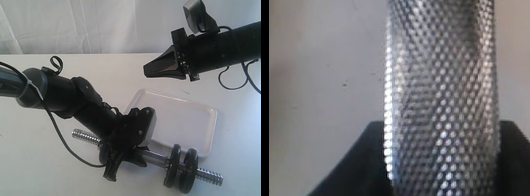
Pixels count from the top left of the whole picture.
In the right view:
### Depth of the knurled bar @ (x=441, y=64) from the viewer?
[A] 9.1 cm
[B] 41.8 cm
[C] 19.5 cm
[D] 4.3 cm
A

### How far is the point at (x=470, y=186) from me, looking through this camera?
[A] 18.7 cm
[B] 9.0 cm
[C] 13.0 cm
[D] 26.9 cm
B

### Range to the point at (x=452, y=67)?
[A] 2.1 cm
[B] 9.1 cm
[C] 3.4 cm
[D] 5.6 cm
B

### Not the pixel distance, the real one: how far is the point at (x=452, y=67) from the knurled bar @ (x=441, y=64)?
0.2 cm

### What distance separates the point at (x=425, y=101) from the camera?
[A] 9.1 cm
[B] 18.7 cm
A

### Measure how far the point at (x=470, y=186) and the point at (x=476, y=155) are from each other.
0.6 cm

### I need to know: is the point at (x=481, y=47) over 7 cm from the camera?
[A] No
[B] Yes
B

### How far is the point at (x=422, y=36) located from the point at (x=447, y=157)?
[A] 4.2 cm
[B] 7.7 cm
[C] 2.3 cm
C

